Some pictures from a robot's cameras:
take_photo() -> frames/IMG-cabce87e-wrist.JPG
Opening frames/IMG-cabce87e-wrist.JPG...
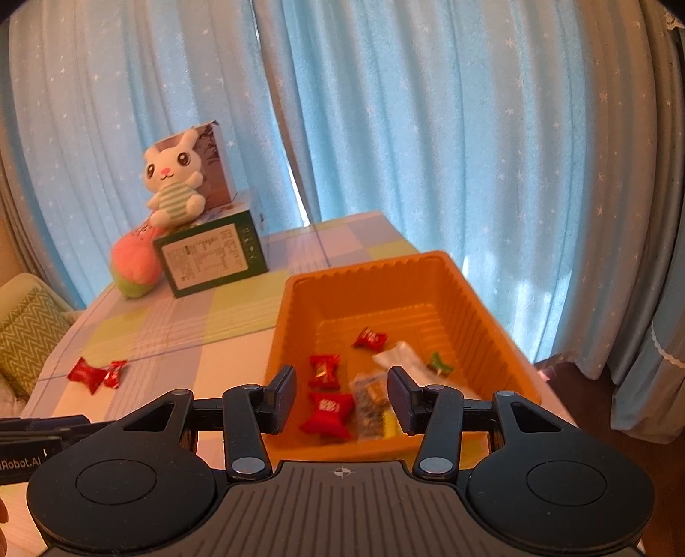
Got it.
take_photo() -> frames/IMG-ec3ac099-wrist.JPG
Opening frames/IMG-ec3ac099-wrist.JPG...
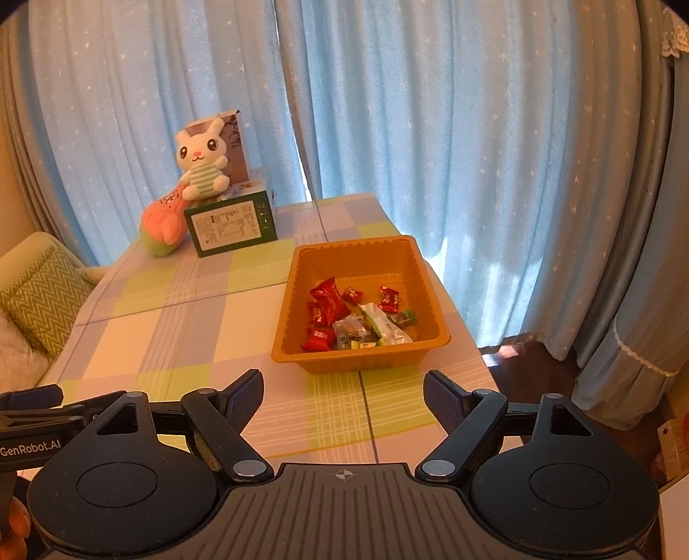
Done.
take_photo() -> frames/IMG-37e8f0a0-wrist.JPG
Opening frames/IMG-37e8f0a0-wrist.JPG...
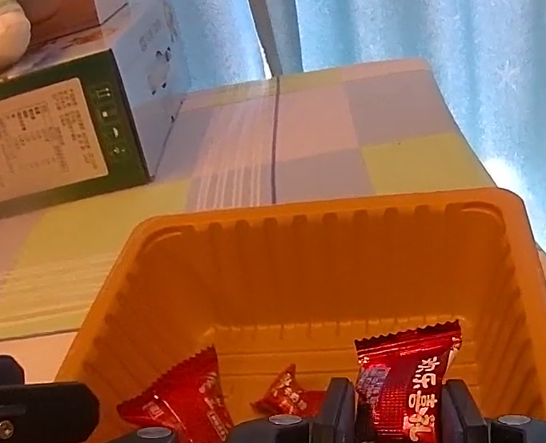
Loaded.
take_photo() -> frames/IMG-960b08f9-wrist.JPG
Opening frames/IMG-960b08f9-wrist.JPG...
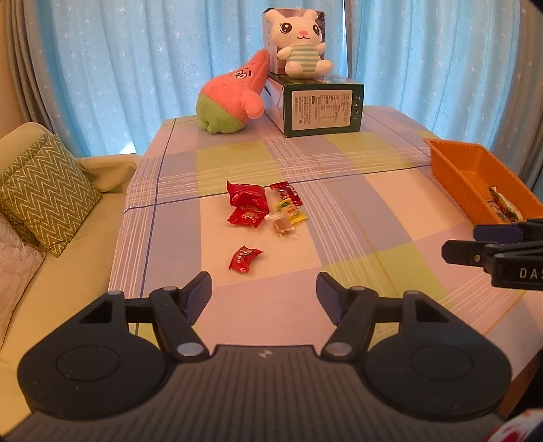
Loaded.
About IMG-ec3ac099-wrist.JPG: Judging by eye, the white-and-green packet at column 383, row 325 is 18.0 inches from the camera.
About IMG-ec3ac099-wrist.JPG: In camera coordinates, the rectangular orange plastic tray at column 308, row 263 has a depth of 22.9 inches.
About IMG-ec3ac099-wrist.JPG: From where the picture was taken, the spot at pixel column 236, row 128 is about 27.3 inches away.
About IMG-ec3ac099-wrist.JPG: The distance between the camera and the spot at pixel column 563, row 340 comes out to 46.2 inches.
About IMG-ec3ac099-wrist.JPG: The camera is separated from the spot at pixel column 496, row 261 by 40.7 inches.
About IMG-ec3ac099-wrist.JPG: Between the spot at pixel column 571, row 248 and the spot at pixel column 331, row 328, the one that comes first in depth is the spot at pixel column 331, row 328.
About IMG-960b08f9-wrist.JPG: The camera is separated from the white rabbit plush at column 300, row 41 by 18.2 inches.
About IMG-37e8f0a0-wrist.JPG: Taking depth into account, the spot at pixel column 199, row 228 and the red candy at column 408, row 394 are 8.5 inches apart.
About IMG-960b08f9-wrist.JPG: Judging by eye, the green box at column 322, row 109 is 21.2 inches from the camera.
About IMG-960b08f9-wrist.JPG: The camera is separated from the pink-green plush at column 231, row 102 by 21.1 inches.
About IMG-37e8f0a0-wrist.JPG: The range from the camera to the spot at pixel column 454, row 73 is 28.4 inches.
